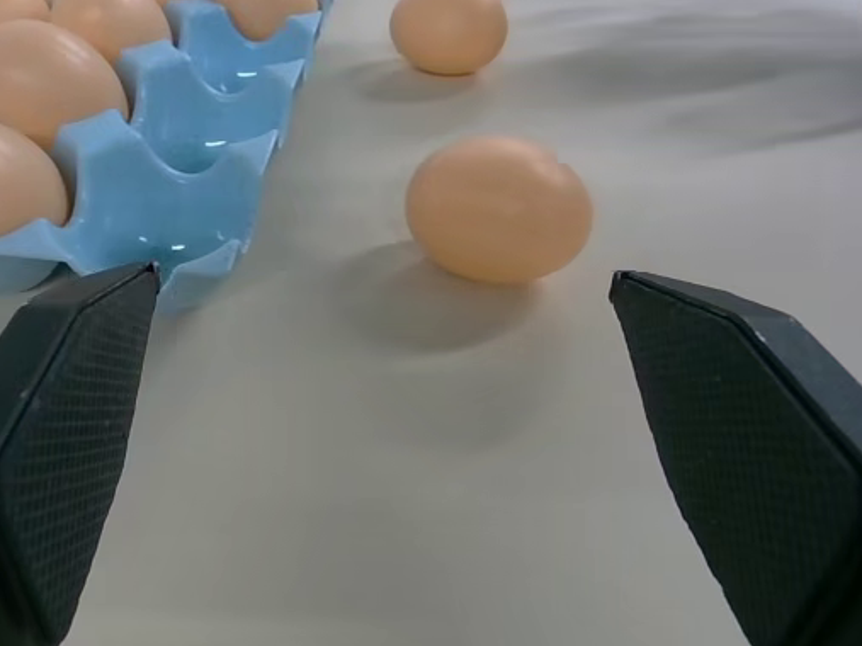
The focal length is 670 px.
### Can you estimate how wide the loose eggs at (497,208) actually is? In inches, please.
1.9 in.

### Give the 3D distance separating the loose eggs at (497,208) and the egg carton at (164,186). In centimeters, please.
9.1 cm.

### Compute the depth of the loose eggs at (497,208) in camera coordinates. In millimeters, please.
172 mm.

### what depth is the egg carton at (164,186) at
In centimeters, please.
18.8 cm.

